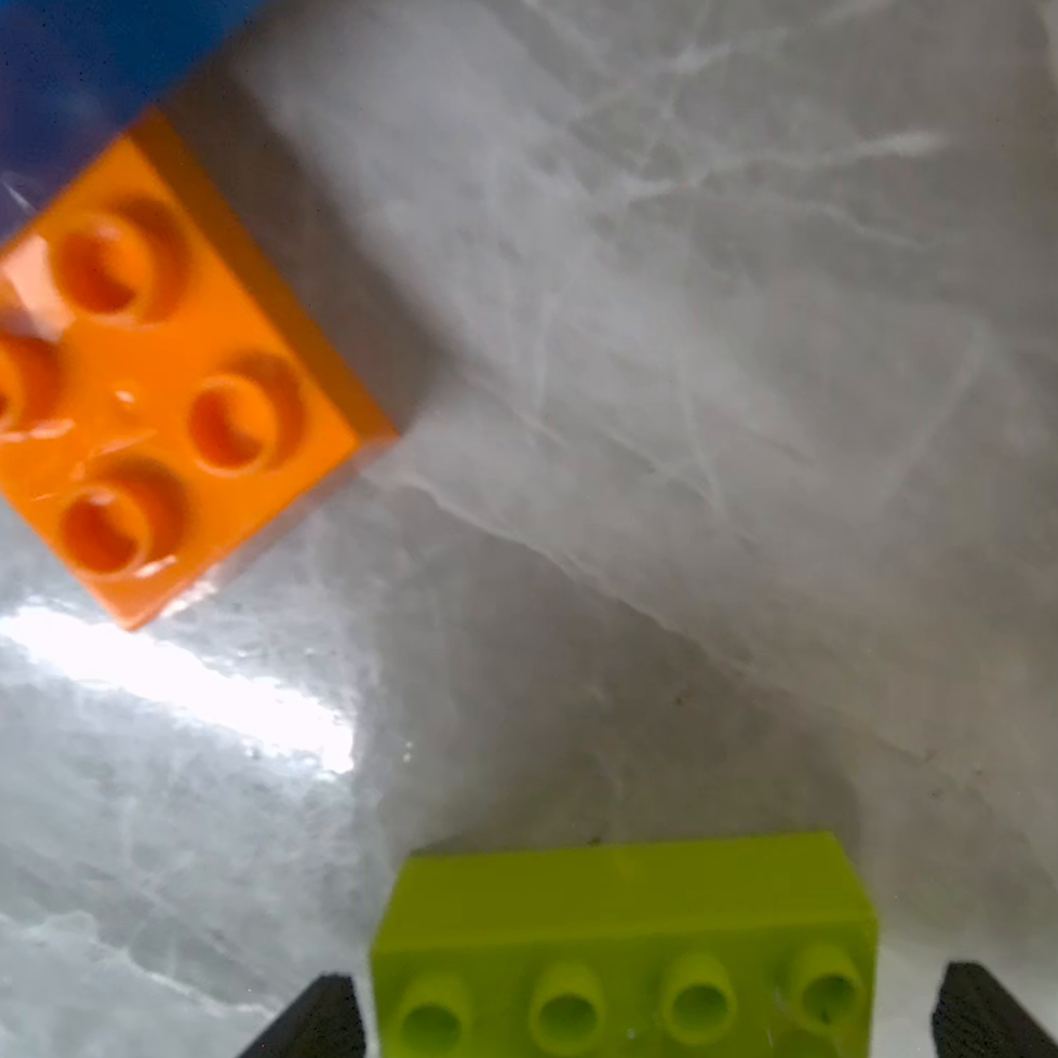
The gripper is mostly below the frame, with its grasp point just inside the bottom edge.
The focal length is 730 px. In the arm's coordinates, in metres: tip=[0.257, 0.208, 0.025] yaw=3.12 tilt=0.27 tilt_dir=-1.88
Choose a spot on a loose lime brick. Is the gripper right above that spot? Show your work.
Loose lime brick: at (625, 1041)
Going straight down, the gripper lands at: (634, 1017)
Offset right in the picture ≈ -0.002 m
Offset up in the picture ≈ 0.000 m
Picture right, in the arm's axes = (cos(yaw), sin(yaw)) = (cos(3.12), sin(3.12)) = (-1.000, 0.022)
Picture up, in the arm's axes = (-sin(yaw), cos(yaw)) = (-0.022, -1.000)
Move = offset right * picture right + offset up * picture up = -0.002 * (-1.000, 0.022) + 0.000 * (-0.022, -1.000) = (0.002, 0.000) m
Target = tip + move = (0.257, 0.208) + (0.002, 0.000) = (0.259, 0.208) m
Distance to move = sqrt(0.002^2 + 0.000^2) = 0.002 m
Lined up (within 0.02 m)? 0.002 < 0.02, so yes
